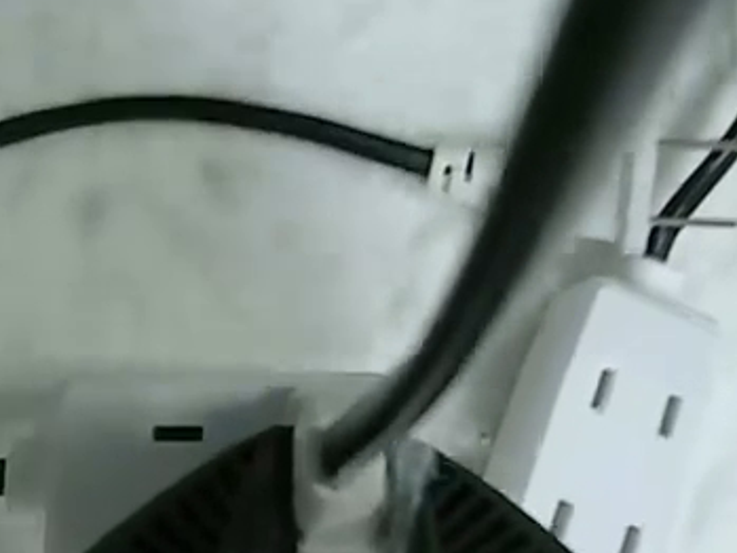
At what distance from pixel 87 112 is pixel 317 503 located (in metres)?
0.08

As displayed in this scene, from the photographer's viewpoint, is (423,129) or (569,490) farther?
(423,129)

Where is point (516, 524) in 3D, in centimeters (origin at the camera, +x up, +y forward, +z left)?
(-2.9, 11.2, -1.7)

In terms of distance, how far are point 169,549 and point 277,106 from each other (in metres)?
0.09

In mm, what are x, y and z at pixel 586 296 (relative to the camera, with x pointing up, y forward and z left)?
(-3, 162, -37)

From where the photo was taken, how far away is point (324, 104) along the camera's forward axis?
173 mm

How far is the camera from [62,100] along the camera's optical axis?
167 mm

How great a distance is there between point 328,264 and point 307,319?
1.0cm

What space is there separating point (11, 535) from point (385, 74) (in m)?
0.10

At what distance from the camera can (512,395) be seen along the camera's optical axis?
168mm

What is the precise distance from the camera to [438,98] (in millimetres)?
175

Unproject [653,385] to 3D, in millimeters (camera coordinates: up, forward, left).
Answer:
(-18, 158, -47)

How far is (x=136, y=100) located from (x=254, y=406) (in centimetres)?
6.1

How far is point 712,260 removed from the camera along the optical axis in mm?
179

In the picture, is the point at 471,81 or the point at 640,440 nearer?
the point at 640,440

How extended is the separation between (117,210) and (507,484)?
8.1 cm

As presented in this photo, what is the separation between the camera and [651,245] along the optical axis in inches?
6.85

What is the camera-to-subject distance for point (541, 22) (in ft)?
0.59

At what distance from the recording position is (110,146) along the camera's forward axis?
0.547 feet

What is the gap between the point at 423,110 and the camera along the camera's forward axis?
17.5cm
